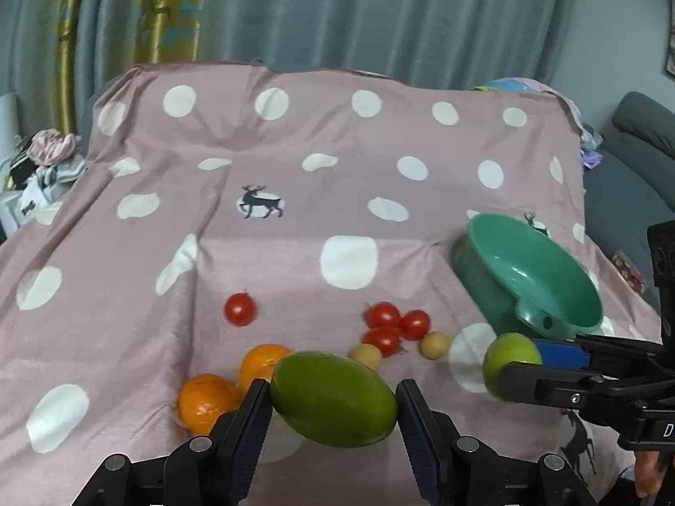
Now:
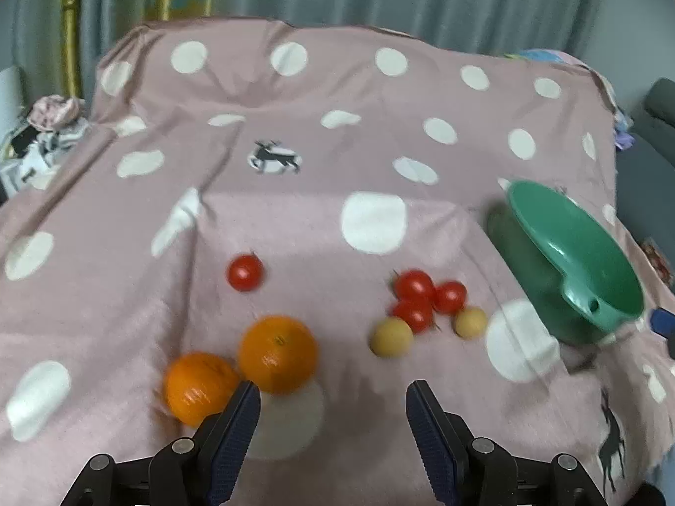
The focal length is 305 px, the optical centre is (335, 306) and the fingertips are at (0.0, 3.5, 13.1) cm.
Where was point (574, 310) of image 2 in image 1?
[529, 327]
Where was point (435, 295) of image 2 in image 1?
[402, 323]
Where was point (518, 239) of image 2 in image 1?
[477, 268]
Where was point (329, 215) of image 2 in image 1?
[310, 257]
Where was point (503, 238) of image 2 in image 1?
[465, 268]
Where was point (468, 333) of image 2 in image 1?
[433, 354]
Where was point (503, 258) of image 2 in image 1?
[464, 286]
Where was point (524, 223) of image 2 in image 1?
[481, 254]
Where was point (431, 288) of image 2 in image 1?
[398, 317]
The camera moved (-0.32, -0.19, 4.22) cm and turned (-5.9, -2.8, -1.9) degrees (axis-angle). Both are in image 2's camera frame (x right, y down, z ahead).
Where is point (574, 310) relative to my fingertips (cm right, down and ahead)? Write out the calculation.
In image 1: (529, 327)
Lens distortion: too large to triangulate
Depth by eye ~ 19.3 cm
Right of the camera ~ 19.5 cm
Down from the camera ~ 0.3 cm
Offset = (right, down, depth) - fingertips = (19.5, 0.3, 19.3) - (0.0, 3.5, 13.1) = (19.5, -3.2, 6.2) cm
If I closed now, would that point be between the fingertips? no
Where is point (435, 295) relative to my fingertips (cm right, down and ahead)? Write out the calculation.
In image 1: (402, 323)
Lens distortion: too large to triangulate
Depth by eye ~ 23.1 cm
Right of the camera ~ 7.9 cm
Down from the camera ~ -0.9 cm
Offset = (right, down, depth) - fingertips = (7.9, -0.9, 23.1) - (0.0, 3.5, 13.1) = (7.9, -4.4, 10.0) cm
If I closed now, would that point be between the fingertips? no
